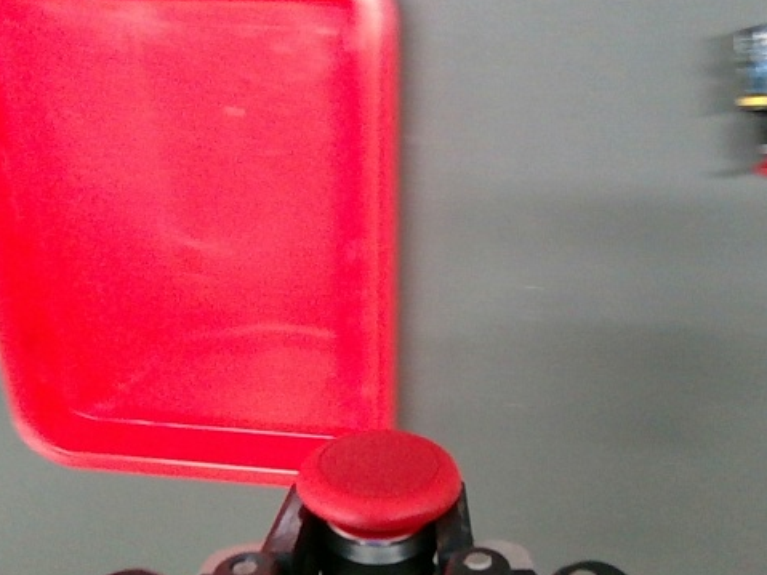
The red tray at <172, 189> or the red-capped button at <377, 486>, which one's closer?
red-capped button
how wide is the red-capped button at <377, 486>, more than 6.6 centimetres? True or false?
false
